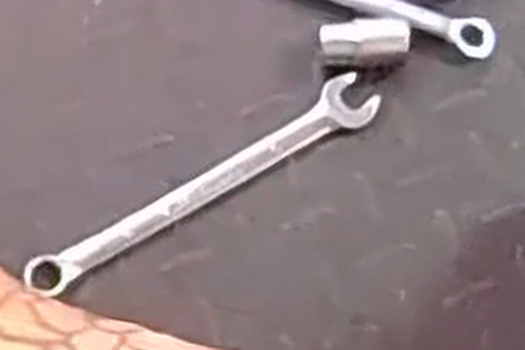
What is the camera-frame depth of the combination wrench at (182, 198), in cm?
54.1
